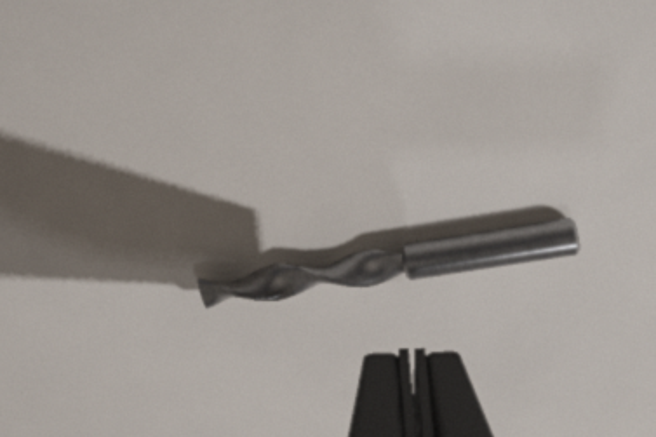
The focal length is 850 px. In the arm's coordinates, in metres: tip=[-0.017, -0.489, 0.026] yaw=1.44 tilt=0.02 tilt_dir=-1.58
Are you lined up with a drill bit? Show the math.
Drill bit: at (408, 260)
Spot straight below the gripper: (403, 276)
Error right in the picture ≈ 0.000 m
Error up in the picture ≈ 0.009 m
Picture right, in the arm's axes = (cos(yaw), sin(yaw)) = (cos(1.44), sin(1.44)) = (0.130, 0.991)
Picture up, in the arm's axes = (-sin(yaw), cos(yaw)) = (-0.991, 0.130)
Move = error right · picture right + error up · picture up = 0.000 · (0.130, 0.991) + 0.009 · (-0.991, 0.130) = (-0.009, 0.001) m
New position = tip + move = (-0.017, -0.489) + (-0.009, 0.001) = (-0.026, -0.488) m
Length of the move = √((-0.009)² + 0.001²) = 0.009 m
Lined up (within 0.02 m)? 0.009 < 0.02, so yes
